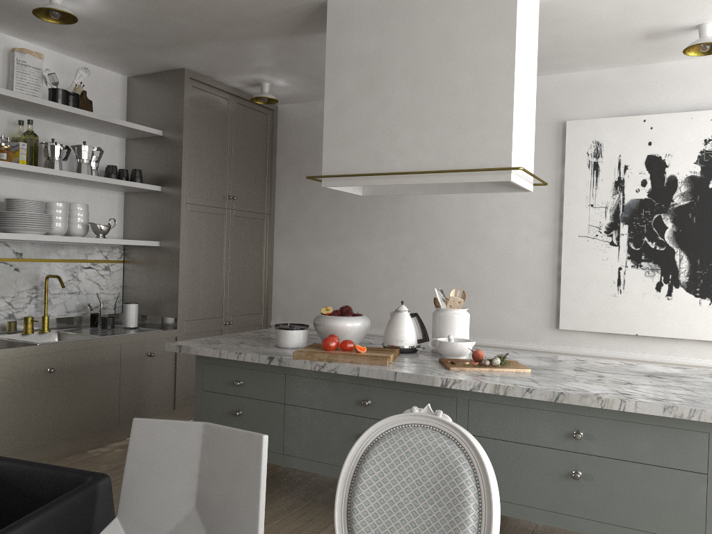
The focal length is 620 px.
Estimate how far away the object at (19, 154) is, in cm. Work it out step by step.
Endpoints: (18, 141), (19, 163)
Actual size ≈ 12.2 cm
Apparent size = sqrt((19 - 18)^2 + (163 - 141)^2) = 22 px
Distance = focal length * actual size / apparent size = 620 * 12.2 / 22 = 343.8 cm
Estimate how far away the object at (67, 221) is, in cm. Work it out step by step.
Endpoints: (46, 212), (88, 212)
Actual size ≈ 26.3 cm
Apparent size = 88 - 46 = 42 px
Distance = focal length * actual size / apparent size = 620 * 26.3 / 42 = 388.2 cm
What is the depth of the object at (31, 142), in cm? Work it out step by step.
Endpoints: (30, 119), (30, 165)
Actual size ≈ 26.1 cm
Apparent size = 165 - 119 = 46 px
Distance = focal length * actual size / apparent size = 620 * 26.1 / 46 = 351.8 cm
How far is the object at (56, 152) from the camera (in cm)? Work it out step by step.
Endpoints: (54, 138), (54, 169)
Actual size ≈ 18.3 cm
Apparent size = 169 - 138 = 31 px
Distance = focal length * actual size / apparent size = 620 * 18.3 / 31 = 366.0 cm
